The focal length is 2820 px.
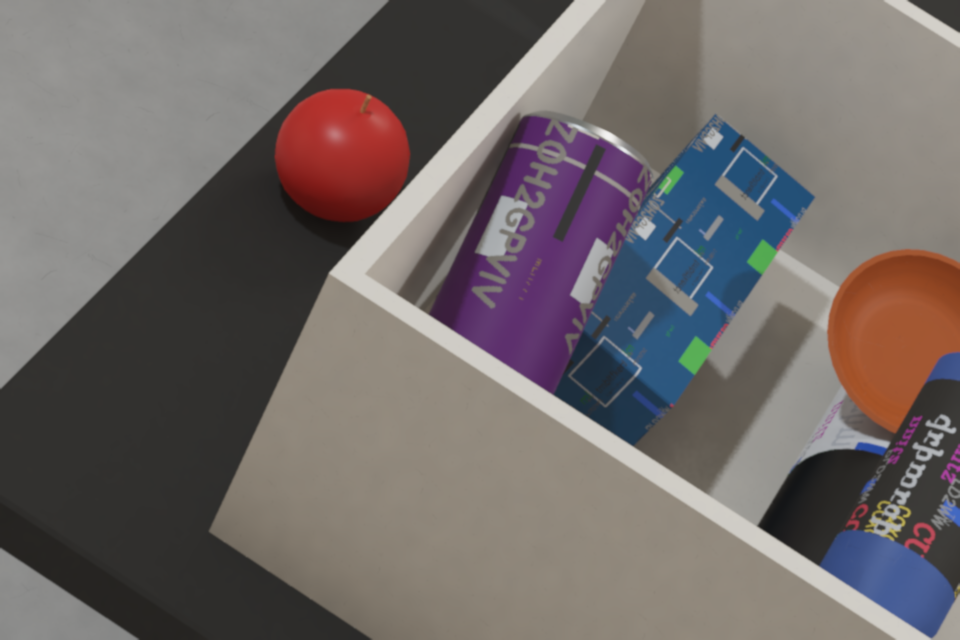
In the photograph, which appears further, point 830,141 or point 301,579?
point 830,141

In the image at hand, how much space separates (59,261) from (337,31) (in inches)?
18.73

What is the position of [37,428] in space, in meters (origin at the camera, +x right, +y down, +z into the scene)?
(-0.196, 0.048, 1.252)

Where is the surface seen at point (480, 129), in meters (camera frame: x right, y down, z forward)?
(0.000, -0.083, 1.229)

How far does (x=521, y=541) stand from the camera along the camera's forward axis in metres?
1.168

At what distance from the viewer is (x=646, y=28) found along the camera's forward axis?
4.857 feet

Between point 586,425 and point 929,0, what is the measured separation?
0.700 metres

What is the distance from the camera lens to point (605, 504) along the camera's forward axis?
1136 mm

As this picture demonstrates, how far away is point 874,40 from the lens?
1.425 meters

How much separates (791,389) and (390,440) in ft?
1.115

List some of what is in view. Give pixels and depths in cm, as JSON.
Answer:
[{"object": "box", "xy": [680, 279], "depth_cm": 135.4}]

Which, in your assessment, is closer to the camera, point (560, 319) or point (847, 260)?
point (560, 319)

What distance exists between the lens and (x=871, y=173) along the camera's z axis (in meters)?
1.468

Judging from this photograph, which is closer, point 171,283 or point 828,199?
point 171,283

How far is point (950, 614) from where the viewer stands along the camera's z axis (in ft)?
4.512

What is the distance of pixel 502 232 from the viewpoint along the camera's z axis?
4.099 feet

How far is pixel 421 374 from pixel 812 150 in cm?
40.4

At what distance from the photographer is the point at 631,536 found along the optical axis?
3.739 ft
